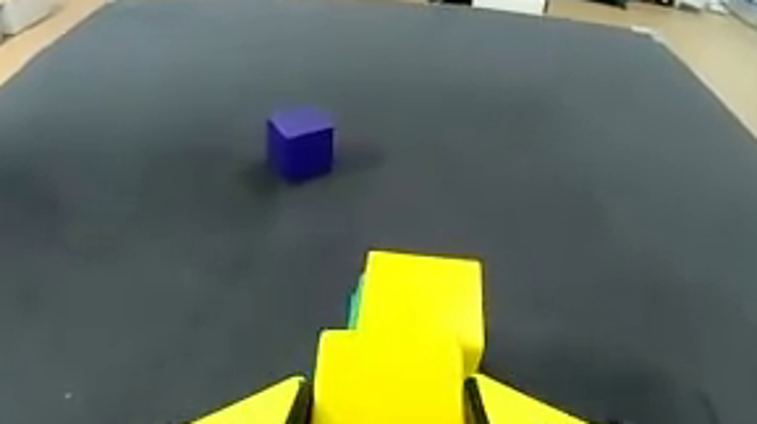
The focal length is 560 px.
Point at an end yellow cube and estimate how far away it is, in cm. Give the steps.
Position in the image: (409, 291)
Edges: (361, 305), (483, 318)
Apparent span = √((483 - 361)² + (318 - 305)²) = 123 px
Actual span ≈ 3.0 cm
Depth = focal length × actual span / apparent span = 560 × 3.0 / 123 = 13.7 cm
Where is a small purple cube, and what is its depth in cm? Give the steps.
Position in the image: (299, 134)
Edges: (301, 108), (301, 179)
Apparent span = 179 - 108 = 71 px
Actual span ≈ 4.2 cm
Depth = focal length × actual span / apparent span = 560 × 4.2 / 71 = 33.1 cm
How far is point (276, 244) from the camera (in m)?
0.274
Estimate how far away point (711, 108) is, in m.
0.473
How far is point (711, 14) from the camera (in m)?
4.012
